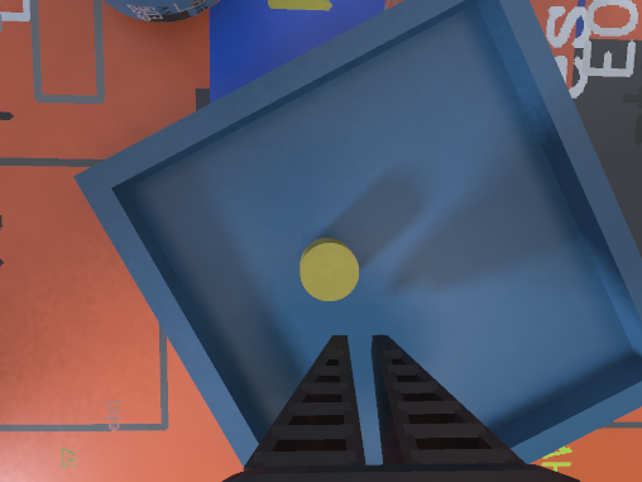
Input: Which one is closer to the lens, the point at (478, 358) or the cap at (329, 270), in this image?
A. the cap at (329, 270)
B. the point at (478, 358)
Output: A.
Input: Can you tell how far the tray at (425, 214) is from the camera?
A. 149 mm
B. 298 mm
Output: A.
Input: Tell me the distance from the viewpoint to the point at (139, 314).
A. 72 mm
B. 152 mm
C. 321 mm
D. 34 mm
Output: B.
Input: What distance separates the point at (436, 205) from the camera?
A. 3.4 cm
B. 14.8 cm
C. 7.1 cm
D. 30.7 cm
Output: B.
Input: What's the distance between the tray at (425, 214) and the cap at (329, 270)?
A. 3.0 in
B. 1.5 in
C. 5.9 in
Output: B.
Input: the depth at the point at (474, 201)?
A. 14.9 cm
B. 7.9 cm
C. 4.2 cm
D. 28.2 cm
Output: A.
